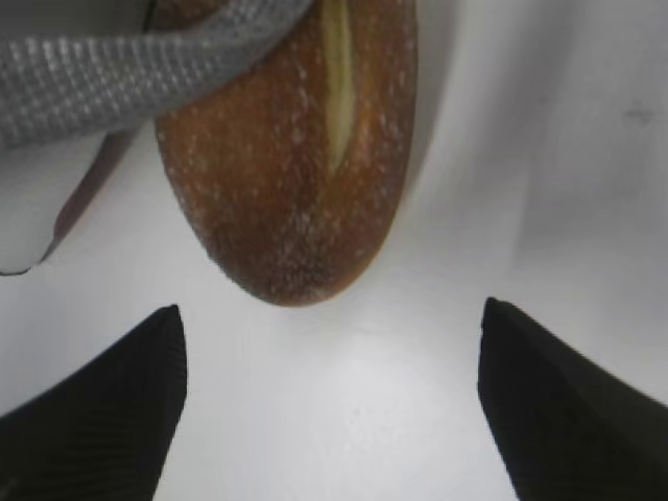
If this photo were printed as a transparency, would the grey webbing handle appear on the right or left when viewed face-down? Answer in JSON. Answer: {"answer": "right"}
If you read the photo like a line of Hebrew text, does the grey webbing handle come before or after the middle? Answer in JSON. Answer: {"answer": "after"}
